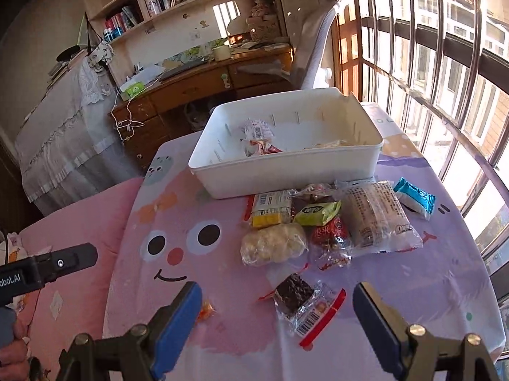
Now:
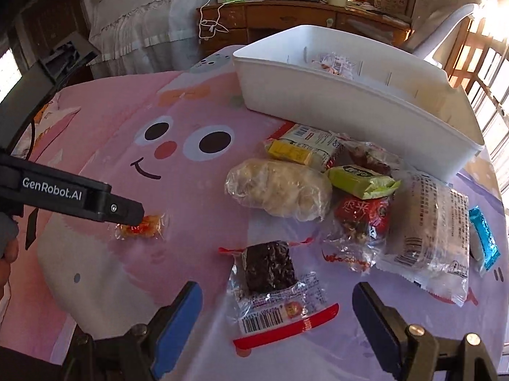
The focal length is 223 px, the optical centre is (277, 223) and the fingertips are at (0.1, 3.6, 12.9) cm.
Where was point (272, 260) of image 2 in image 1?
[293, 286]
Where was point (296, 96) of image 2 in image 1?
[247, 178]
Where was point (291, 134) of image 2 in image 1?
[258, 205]
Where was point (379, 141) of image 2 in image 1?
[316, 178]
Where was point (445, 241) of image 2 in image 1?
[385, 218]
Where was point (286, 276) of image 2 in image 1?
[306, 290]
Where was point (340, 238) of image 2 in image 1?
[323, 253]
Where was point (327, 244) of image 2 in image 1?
[318, 261]
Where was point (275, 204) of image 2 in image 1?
[277, 255]
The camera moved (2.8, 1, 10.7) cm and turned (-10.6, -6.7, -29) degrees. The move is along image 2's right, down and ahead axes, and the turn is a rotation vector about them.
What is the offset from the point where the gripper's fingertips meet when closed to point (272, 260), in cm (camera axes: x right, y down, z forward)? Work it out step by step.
Same point in image 1: (293, 286)
Lens distortion: small
With the camera's turn undone = (293, 286) rotated by (10.6, 6.7, 29) degrees = (296, 251)
Shift in x = 296 - 272 = 24 px
Pixels from centre = 296 - 277 = 19 px
Depth = (focal length * move right - pixels from centre * move ahead) / shift = (223 * 2.8 - 19 * 10.7) / 24 = (624.4 - 203.3) / 24 = 421.1 / 24 = 17.5 cm
Right of the camera = (x - centre x) * depth / focal length = (272 - 277) * 17.5 / 223 = -0.4 cm
Down from the camera = (y - centre y) * depth / focal length = (260 - 223) * 17.5 / 223 = 2.9 cm
Offset = (right, down, depth) - fingertips = (-0.4, 2.9, 17.5) - (0.1, 3.6, 12.9) = (-0.5, -0.7, 4.6) cm
Is that point where the fingertips would close? no
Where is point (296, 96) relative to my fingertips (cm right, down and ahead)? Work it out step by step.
Same point in image 1: (247, 178)
Lens distortion: too large to triangulate
Estimated depth ≈ 23.1 cm
Right of the camera ≈ 2.3 cm
Down from the camera ≈ -15.0 cm
Offset = (right, down, depth) - fingertips = (2.3, -15.0, 23.1) - (0.1, 3.6, 12.9) = (2.2, -18.6, 10.2) cm
Is that point where the fingertips would close? no
